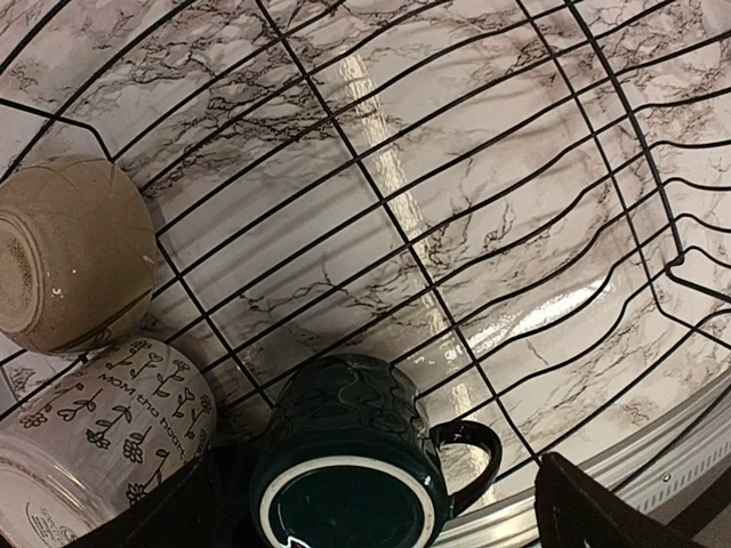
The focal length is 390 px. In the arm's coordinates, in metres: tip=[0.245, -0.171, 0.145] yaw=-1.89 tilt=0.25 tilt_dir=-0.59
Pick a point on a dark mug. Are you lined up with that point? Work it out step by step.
Dark mug: at (348, 476)
Spot straight below the gripper: (360, 328)
Gap right in the image ≈ -0.008 m
Gap up in the image ≈ -0.023 m
Image right, in the arm's axes = (cos(yaw), sin(yaw)) = (cos(-1.89), sin(-1.89)) = (-0.314, -0.949)
Image up, in the arm's axes = (-sin(yaw), cos(yaw)) = (0.949, -0.314)
Move = gap right * image right + gap up * image up = -0.008 * (-0.314, -0.949) + (-0.023) * (0.949, -0.314) = (-0.019, 0.015) m
Goal = tip + move = (0.245, -0.171) + (-0.019, 0.015) = (0.226, -0.156) m
Distance to move = sqrt((-0.019)^2 + 0.015^2) = 0.024 m
Lined up (within 0.02 m)? 0.024 >= 0.02, so no
